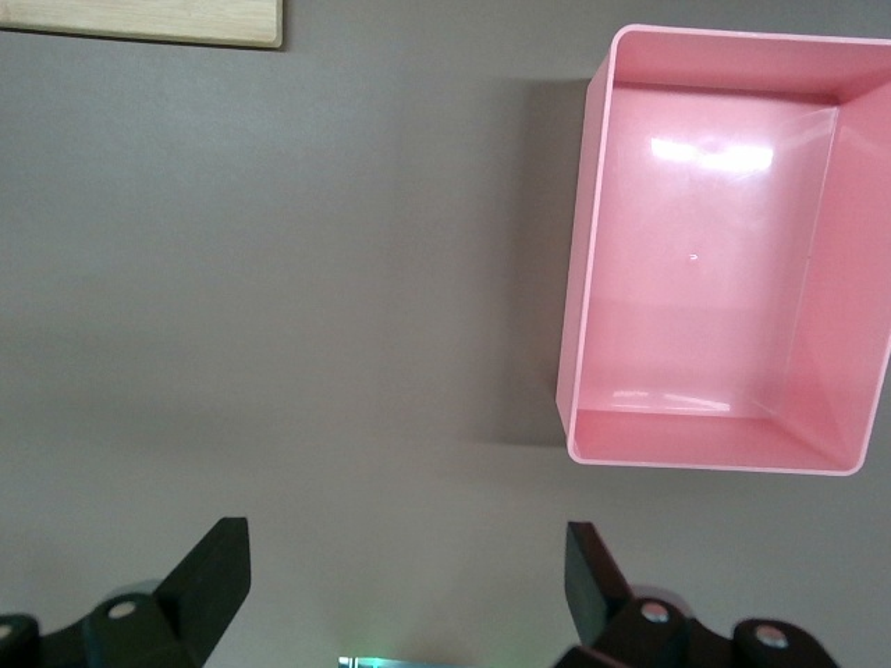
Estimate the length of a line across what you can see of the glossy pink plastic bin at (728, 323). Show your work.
Real span ~ 32.4 cm
Edges: (717, 468), (744, 33)
Span in pixels = sqrt((744 - 717)**2 + (468 - 33)**2) = 436 px
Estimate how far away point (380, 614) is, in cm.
57.7
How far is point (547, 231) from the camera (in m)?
0.493
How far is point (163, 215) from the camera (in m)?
0.489
